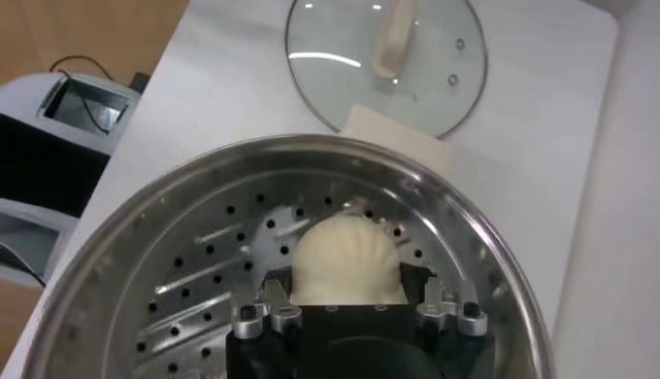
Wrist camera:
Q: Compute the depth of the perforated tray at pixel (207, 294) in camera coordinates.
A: 25.4 centimetres
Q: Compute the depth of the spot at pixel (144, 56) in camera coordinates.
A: 114.2 centimetres
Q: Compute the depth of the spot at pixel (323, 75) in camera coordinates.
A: 44.4 centimetres
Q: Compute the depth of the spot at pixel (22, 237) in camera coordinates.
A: 84.9 centimetres
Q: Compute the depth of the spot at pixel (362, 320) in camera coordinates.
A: 15.2 centimetres
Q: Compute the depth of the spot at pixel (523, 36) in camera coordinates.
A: 48.8 centimetres
